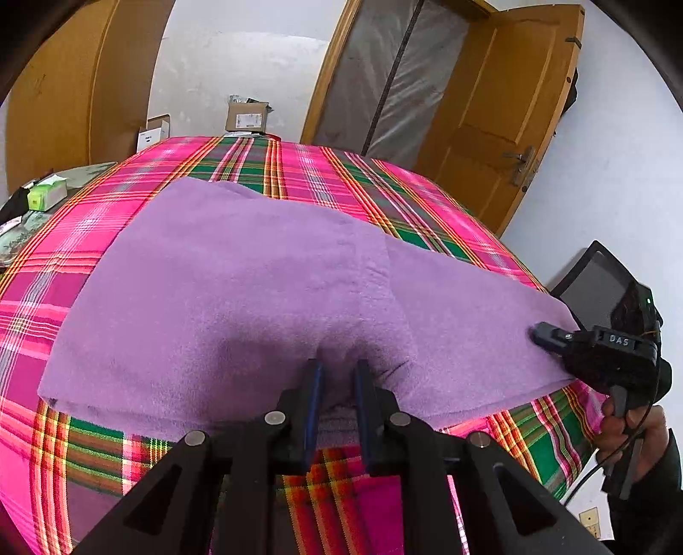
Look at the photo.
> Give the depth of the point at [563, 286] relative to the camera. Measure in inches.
Estimated at 28.1 inches.
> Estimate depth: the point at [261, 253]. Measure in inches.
It's roughly 6.2 inches from the lens.
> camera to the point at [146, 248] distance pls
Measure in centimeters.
Around 14.4 centimeters.
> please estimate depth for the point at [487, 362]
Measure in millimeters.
Roughly 175 millimeters.
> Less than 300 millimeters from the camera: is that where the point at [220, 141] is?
no
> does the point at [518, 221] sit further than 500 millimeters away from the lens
yes
